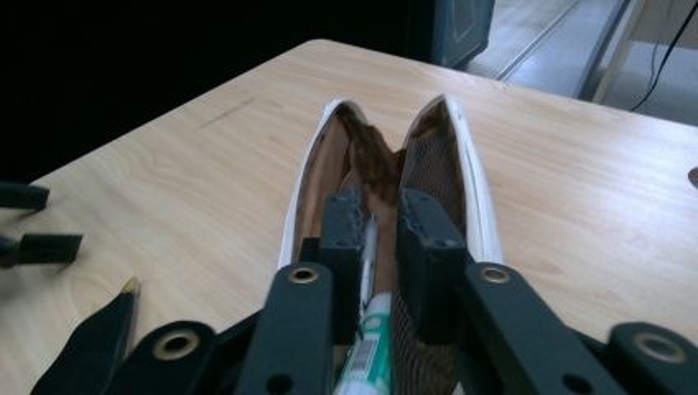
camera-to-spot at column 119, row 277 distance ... 28.1 centimeters
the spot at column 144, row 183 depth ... 36.2 centimeters
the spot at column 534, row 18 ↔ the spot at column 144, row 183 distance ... 260.3 centimeters
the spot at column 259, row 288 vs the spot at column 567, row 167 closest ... the spot at column 259, row 288
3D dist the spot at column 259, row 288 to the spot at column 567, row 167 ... 29.2 centimeters
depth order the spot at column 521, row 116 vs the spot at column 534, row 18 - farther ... the spot at column 534, row 18
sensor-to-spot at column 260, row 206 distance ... 32.4 centimeters
